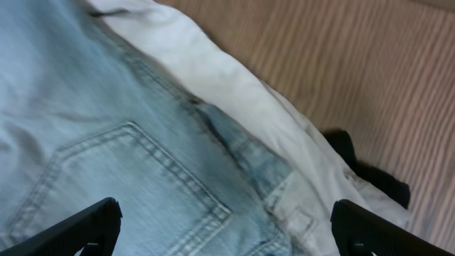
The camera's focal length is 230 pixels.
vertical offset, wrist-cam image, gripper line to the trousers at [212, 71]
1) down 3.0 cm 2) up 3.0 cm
2
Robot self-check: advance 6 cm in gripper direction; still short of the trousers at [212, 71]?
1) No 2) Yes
2
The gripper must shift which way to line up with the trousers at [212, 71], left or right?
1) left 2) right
1
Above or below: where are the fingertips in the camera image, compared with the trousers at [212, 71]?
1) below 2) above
1
